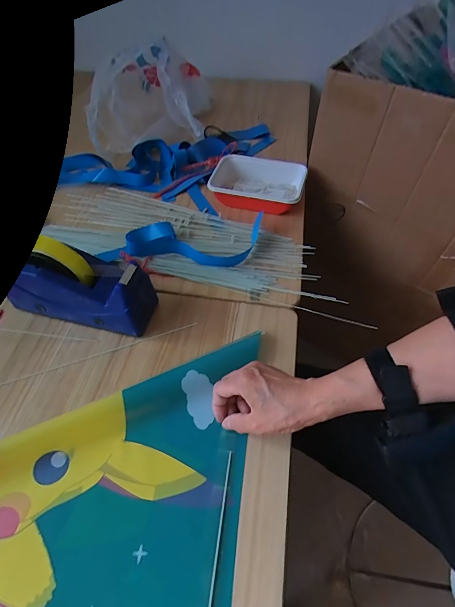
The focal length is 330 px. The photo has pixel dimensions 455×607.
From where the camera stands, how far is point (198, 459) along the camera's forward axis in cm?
37.3

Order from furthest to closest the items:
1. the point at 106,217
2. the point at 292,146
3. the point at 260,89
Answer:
1. the point at 260,89
2. the point at 292,146
3. the point at 106,217

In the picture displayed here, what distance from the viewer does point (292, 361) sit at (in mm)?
446

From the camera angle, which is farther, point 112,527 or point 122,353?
point 122,353

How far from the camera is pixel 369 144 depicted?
22.57 inches

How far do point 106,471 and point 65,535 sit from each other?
65 millimetres

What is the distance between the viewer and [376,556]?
2.496 feet

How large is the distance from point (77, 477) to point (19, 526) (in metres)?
0.065

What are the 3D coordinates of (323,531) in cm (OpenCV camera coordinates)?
(21.8, 51.8, 76.2)

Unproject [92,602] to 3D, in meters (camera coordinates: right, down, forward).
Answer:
(-0.123, 0.272, 0.306)

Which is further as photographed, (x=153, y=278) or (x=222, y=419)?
(x=153, y=278)

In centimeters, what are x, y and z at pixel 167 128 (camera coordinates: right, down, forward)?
(-13.2, -38.7, 74.3)

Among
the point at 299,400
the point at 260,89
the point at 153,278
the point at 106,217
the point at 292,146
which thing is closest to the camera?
the point at 299,400

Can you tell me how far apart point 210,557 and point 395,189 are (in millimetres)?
643

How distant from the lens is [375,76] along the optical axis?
0.505m

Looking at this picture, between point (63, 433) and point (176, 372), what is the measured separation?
14.2 cm

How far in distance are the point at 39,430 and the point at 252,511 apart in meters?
0.250

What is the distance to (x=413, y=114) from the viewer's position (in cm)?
50.4

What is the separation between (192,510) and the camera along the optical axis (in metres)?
0.347

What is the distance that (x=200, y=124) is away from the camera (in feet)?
2.458

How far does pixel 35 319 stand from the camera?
48.6 cm

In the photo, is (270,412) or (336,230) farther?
(336,230)

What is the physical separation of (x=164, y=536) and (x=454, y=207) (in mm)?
591
